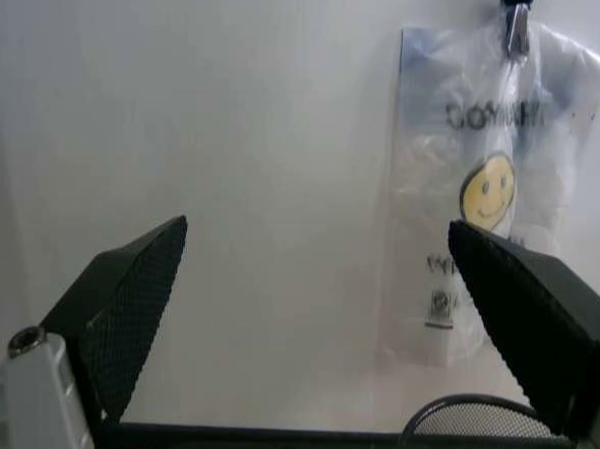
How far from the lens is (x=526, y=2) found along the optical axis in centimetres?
40.4

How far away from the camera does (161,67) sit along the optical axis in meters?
0.442

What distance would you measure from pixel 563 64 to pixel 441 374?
1.283 ft

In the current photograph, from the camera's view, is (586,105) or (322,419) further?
(322,419)

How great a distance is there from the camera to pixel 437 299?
0.450 metres

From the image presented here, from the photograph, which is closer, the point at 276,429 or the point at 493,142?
the point at 493,142

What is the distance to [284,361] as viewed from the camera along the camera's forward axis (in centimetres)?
55.9

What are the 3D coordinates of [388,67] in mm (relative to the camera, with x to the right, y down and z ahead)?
(120, -159, 448)

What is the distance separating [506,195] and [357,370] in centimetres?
30.9

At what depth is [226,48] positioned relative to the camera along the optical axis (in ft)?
1.436

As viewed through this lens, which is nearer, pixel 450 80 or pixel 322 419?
pixel 450 80

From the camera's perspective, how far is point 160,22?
428 mm

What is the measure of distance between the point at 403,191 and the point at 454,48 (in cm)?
15.4

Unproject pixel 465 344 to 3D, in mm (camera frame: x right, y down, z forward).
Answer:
(235, 129, 472)

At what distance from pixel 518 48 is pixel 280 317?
1.406 ft

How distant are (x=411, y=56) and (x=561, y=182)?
0.888 feet

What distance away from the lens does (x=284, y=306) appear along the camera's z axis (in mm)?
533

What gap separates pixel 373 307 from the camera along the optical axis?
21.16 inches

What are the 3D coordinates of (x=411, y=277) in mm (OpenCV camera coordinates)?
(156, 56, 467)

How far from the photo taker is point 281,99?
0.455 m

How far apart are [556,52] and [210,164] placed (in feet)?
1.586
